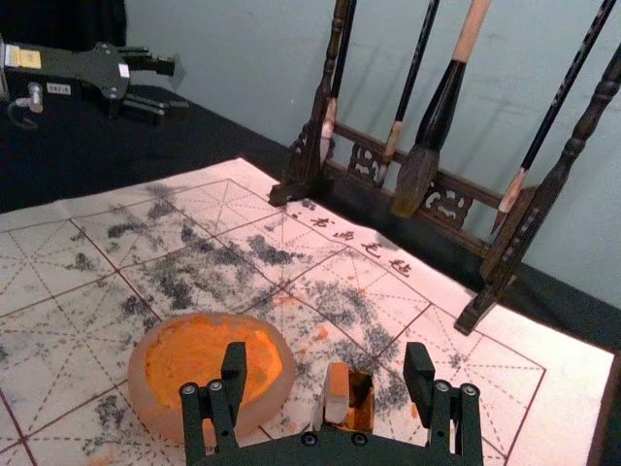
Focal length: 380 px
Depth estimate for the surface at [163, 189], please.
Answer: 45.3 cm
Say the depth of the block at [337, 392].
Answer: 18.5 cm
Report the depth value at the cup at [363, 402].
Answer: 22.6 cm
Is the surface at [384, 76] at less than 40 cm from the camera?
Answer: no
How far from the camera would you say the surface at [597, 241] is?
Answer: 39.3 cm
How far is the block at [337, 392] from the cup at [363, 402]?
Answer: 5.1 cm
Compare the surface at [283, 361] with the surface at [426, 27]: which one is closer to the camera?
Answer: the surface at [283, 361]
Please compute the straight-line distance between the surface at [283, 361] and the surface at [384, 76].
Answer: 39.6 cm
